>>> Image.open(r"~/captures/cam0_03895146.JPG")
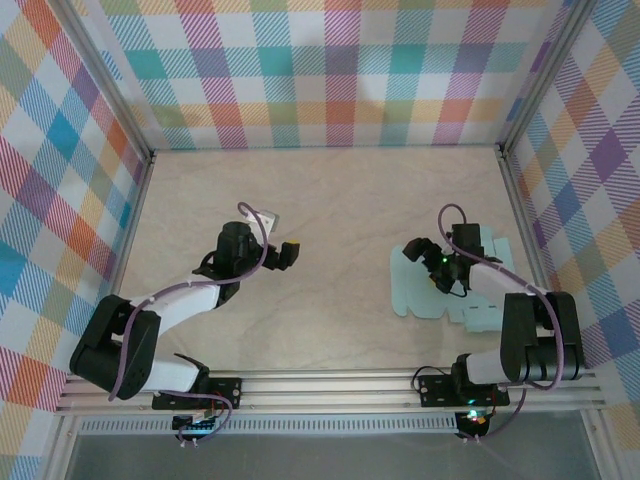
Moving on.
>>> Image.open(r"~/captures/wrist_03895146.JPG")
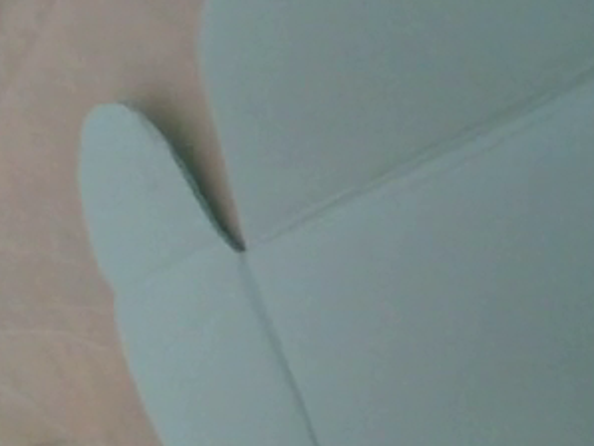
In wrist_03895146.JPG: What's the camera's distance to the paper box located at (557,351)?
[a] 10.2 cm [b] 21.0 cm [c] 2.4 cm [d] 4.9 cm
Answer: [a] 10.2 cm
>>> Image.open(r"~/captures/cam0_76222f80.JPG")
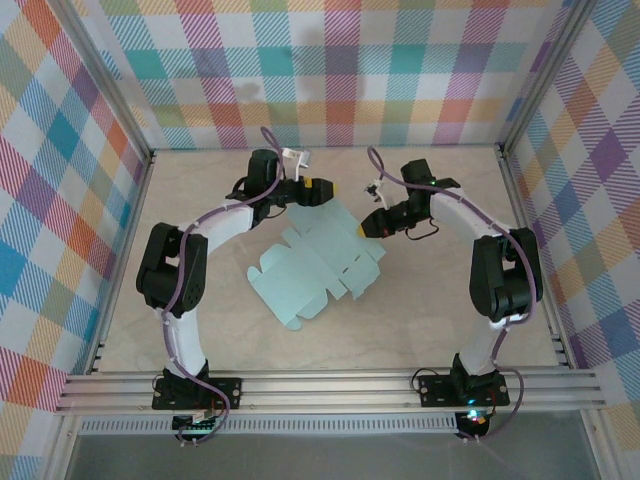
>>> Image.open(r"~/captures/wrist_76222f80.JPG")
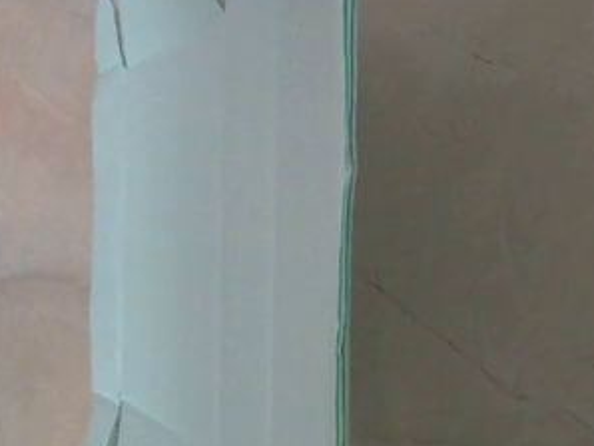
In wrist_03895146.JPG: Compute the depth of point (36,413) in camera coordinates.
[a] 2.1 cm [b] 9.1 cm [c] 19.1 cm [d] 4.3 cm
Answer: [c] 19.1 cm
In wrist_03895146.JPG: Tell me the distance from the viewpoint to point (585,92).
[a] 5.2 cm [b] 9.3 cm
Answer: [b] 9.3 cm
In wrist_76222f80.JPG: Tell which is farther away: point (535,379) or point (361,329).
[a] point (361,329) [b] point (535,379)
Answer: [a] point (361,329)
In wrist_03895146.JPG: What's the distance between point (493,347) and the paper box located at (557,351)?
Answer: 0.9 cm
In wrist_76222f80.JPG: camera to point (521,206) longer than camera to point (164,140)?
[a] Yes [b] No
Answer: [b] No
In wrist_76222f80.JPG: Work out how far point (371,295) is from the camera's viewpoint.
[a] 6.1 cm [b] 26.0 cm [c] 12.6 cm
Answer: [b] 26.0 cm
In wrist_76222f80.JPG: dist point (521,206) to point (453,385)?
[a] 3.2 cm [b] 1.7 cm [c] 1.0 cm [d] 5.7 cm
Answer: [d] 5.7 cm
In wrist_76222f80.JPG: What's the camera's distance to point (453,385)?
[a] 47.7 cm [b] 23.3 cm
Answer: [b] 23.3 cm
